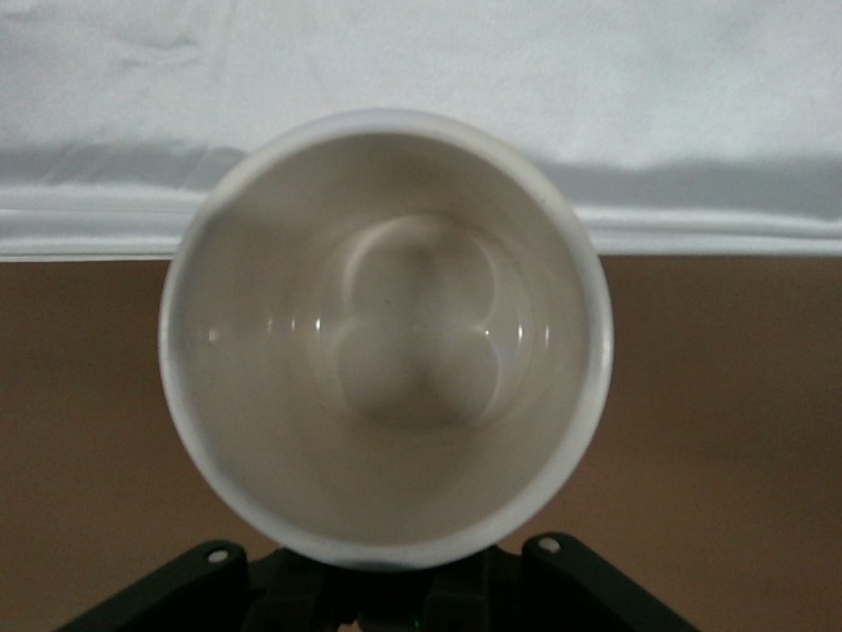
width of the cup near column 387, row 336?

90 mm

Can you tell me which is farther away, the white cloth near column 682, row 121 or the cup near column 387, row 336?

The white cloth

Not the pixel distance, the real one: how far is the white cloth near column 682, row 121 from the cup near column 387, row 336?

208 mm

